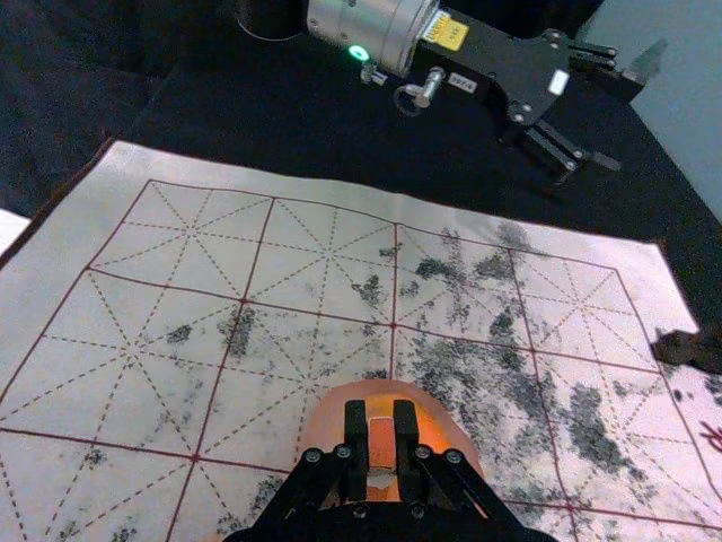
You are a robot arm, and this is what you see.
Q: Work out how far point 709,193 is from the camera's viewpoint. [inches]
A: 19.0
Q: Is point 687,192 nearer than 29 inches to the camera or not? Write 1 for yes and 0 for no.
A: 1
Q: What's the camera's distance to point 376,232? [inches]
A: 13.8
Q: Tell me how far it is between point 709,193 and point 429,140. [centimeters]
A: 31.7
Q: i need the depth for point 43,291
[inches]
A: 10.3
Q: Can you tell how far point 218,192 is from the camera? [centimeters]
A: 34.7
